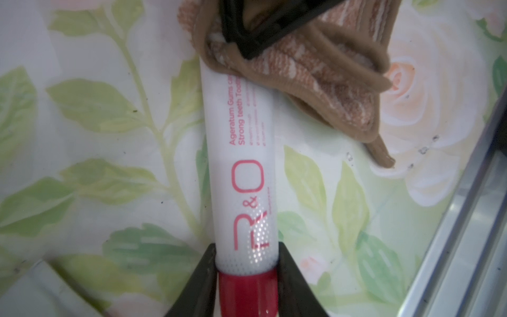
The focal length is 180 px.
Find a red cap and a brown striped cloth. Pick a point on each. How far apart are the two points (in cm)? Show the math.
Red cap: at (249, 294), depth ≈ 7.7 cm
Brown striped cloth: at (326, 64), depth ≈ 8.7 cm
Gap in the image plane ≈ 10.5 cm
Depth gap = 8.7 − 7.7 = 1.0 cm
Straight-line distance = √(gap in the image plane² + depth gap²) = √(10.5² + 1.0²) = 10.5 cm
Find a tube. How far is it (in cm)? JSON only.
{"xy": [238, 102], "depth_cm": 8.7}
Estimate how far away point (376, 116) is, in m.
0.10
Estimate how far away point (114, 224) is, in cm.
9.1
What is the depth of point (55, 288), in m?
0.08
